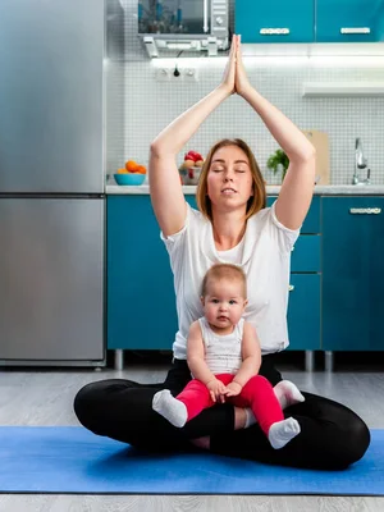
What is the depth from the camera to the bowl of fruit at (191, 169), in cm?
408.2
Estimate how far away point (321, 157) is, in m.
4.35
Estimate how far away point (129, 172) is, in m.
3.93
